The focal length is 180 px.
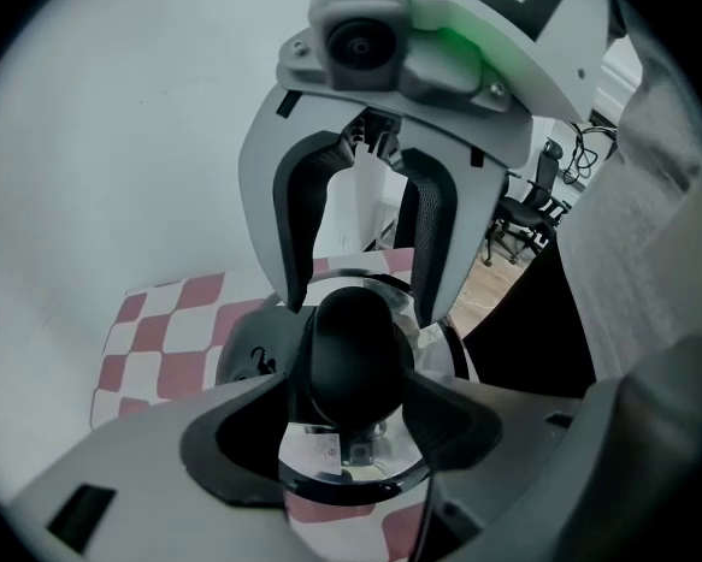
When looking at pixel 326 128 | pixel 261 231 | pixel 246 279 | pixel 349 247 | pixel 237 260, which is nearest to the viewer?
pixel 326 128

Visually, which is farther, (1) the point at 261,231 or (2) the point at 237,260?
(2) the point at 237,260

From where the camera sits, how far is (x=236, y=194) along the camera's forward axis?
37.3cm

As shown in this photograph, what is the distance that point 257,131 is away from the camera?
7.3 centimetres

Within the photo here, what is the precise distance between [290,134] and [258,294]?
0.713 feet

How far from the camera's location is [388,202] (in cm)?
115.9

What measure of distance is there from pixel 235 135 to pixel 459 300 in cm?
143.9

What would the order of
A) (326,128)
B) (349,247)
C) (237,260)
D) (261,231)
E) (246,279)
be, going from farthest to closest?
(349,247), (237,260), (246,279), (261,231), (326,128)

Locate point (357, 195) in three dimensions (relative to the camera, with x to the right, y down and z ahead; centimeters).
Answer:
(3.3, -43.7, 87.8)

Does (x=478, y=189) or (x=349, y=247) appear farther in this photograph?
(x=349, y=247)

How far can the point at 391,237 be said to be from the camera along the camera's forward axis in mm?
1479

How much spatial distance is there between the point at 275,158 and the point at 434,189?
0.085 metres

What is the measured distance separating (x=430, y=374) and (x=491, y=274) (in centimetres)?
176.5

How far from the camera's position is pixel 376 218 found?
1280mm

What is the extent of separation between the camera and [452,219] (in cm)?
8.7

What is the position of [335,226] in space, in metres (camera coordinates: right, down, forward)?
(-0.071, -0.251, 0.816)

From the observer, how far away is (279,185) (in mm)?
86

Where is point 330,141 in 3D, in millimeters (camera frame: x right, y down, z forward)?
(-9, -66, 73)

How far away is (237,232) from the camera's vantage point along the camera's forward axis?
425 mm

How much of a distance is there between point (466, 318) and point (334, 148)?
52.63 inches

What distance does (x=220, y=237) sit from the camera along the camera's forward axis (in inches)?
15.27

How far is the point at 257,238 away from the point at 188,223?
0.372 metres
